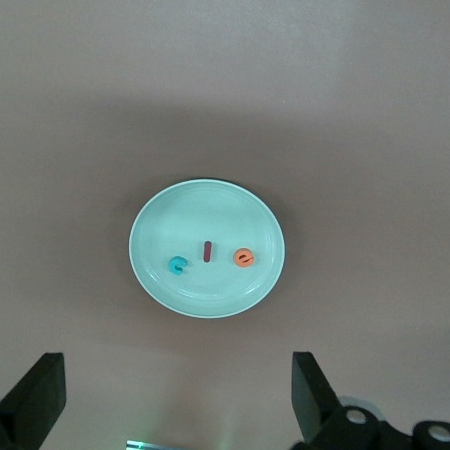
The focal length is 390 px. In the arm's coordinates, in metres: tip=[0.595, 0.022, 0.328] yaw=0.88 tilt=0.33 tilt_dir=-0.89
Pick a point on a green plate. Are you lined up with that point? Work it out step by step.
Green plate: at (208, 225)
Where the gripper would land: (212, 154)
Gap right in the picture ~ -0.007 m
Gap up in the picture ~ -0.091 m
Picture right, in the arm's axes = (cos(yaw), sin(yaw)) = (cos(0.88), sin(0.88)) = (0.637, 0.771)
Picture up, in the arm's axes = (-sin(yaw), cos(yaw)) = (-0.771, 0.637)
Move = gap right * picture right + gap up * picture up = -0.007 * (0.637, 0.771) + (-0.091) * (-0.771, 0.637) = (0.066, -0.063) m
Target = tip + move = (0.595, 0.022) + (0.066, -0.063) = (0.661, -0.041) m
Length of the move = sqrt(0.066**2 + (-0.063)**2) = 0.091 m
Lined up (within 0.02 m)? 0.091 >= 0.02, so no
